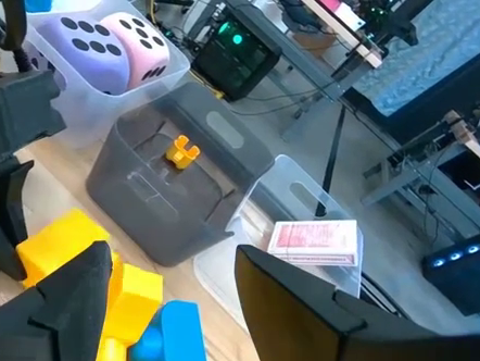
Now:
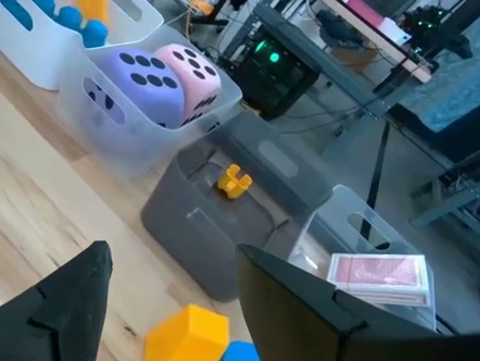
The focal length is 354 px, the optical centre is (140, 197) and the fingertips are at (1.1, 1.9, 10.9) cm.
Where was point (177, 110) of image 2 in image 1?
[122, 78]
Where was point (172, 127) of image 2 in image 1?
[115, 94]
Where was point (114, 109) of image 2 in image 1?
[56, 75]
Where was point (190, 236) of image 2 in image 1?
[135, 205]
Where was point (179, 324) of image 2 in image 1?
[115, 283]
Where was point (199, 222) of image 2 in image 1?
[144, 191]
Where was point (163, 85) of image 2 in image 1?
[106, 52]
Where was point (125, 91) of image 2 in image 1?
[66, 57]
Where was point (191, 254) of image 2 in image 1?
[135, 221]
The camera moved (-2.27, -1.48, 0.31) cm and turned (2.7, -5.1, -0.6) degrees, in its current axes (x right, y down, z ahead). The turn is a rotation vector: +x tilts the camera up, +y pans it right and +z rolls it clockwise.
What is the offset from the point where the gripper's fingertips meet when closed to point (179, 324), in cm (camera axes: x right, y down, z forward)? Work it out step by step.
Match in image 1: (115, 283)
Lens distortion: small
With the camera's turn undone = (115, 283) rotated by (-2.7, 5.1, 0.6) degrees = (145, 301)
Disparity in x = 145 - 179 = -34 px
Pixels from centre = 145 - 140 = 5 px
Depth = (focal length * move right - pixels from centre * move ahead) / disparity = (354 * (-2.27) - 5 * 0.31) / (-34) = (-803.58 - 1.55) / (-34) = -805.13 / (-34) = 23.7 cm
Right of the camera = (x - centre x) * depth / focal length = (179 - 140) * 23.7 / 354 = 2.6 cm
Down from the camera = (y - centre y) * depth / focal length = (324 - 197) * 23.7 / 354 = 8.5 cm
From the fingertips = (right, down, depth) - fingertips = (2.6, 8.5, 23.7) - (1.1, 1.9, 10.9) = (1.5, 6.6, 12.8) cm
Would the fingertips close on that exact spot? no
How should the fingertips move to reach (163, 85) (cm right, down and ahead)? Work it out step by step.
Match in image 1: (106, 52)
Lens distortion: small
With the camera's turn undone = (106, 52) rotated by (-2.7, 5.1, 0.6) degrees = (139, 72)
Disparity in x = 139 - 163 = -24 px
Pixels from centre = 139 - 140 = -1 px
Depth = (focal length * move right - pixels from centre * move ahead) / disparity = (354 * (-2.27) - (-1) * 0.31) / (-24) = (-803.58 - (-0.31)) / (-24) = -803.27 / (-24) = 33.5 cm
Right of the camera = (x - centre x) * depth / focal length = (163 - 140) * 33.5 / 354 = 2.2 cm
Down from the camera = (y - centre y) * depth / focal length = (85 - 197) * 33.5 / 354 = -10.6 cm
From the fingertips = (right, down, depth) - fingertips = (2.2, -10.6, 33.5) - (1.1, 1.9, 10.9) = (1.1, -12.5, 22.6) cm
Would the fingertips close on that exact spot? no
